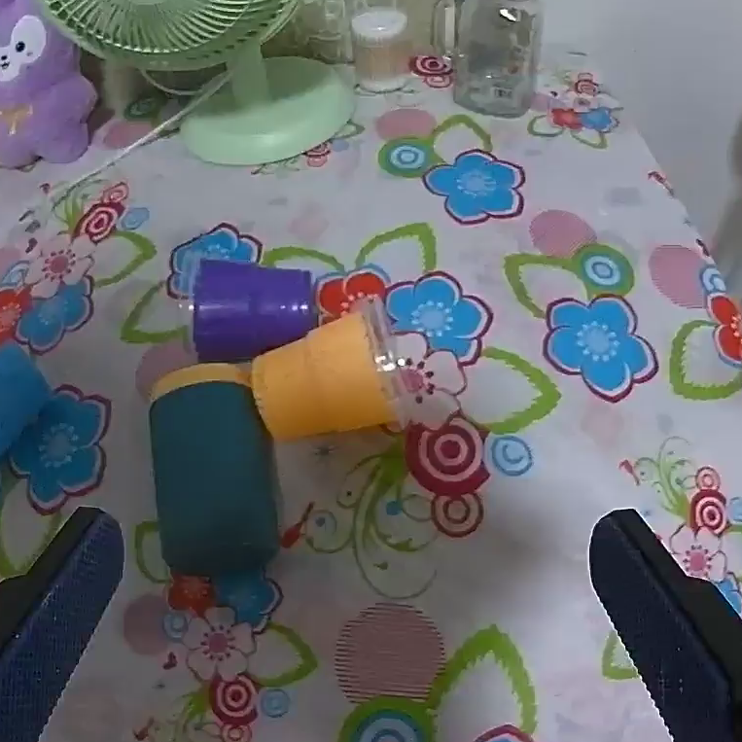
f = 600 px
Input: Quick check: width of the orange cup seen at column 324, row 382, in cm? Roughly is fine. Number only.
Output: 6
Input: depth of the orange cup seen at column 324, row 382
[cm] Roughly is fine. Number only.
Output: 32
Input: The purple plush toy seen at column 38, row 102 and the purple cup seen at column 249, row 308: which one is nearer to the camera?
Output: purple cup
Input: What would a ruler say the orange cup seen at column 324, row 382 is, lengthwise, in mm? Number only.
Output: 81
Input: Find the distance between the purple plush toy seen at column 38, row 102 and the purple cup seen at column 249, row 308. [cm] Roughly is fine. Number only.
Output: 37
